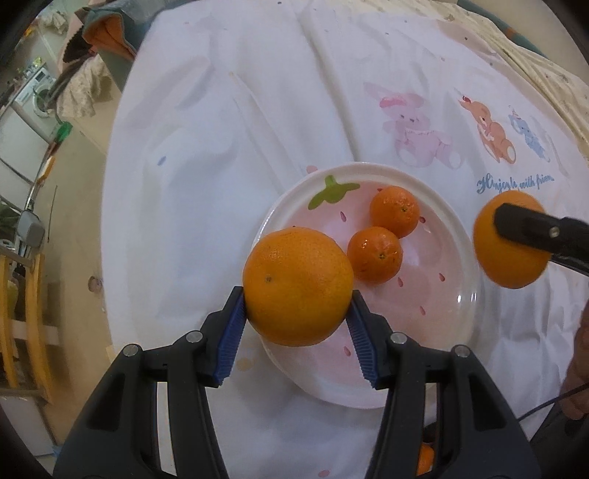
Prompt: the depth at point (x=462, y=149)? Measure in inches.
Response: Around 8.5 inches.

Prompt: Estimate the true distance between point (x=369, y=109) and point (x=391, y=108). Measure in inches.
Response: Approximately 1.4 inches.

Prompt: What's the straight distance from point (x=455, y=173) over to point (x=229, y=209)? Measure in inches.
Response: Straight line: 9.7 inches.

